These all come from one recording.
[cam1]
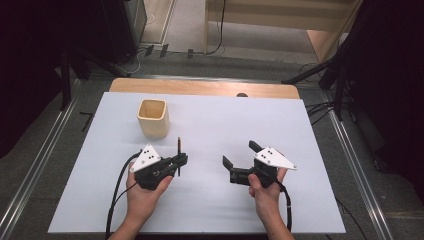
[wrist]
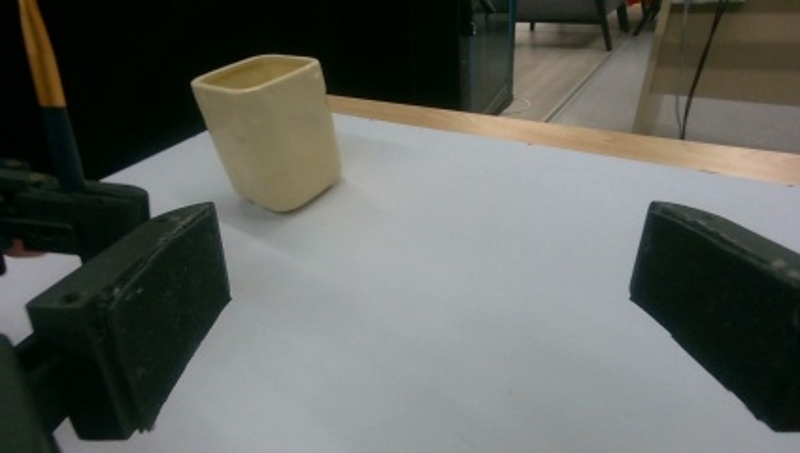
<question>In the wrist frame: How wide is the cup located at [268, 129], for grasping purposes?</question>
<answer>0.103 m</answer>
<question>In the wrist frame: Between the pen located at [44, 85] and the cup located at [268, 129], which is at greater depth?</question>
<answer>the cup</answer>
